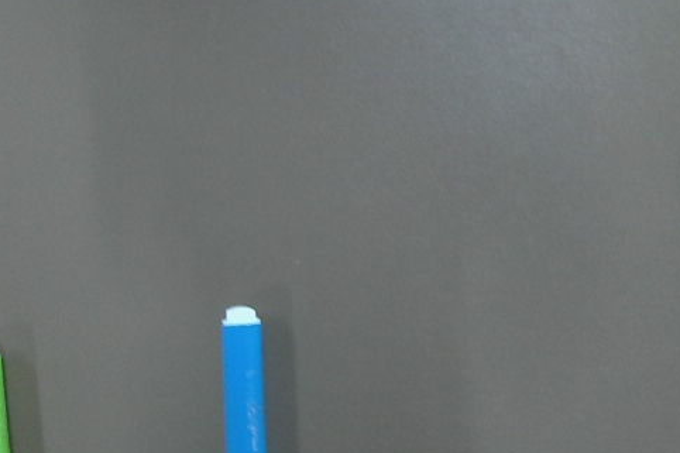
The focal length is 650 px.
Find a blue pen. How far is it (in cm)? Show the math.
Position in the image: (240, 332)
Opposite edges: (226, 429), (264, 427)
Size in pixels = √((264 - 226)² + (429 - 427)²) = 38 px
Actual size ≈ 1.4 cm
Depth = focal length × actual size / size in pixels = 650 × 1.4 / 38 = 23.9 cm
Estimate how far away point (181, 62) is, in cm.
28.3
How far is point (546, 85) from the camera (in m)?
0.266
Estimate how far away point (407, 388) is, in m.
0.257
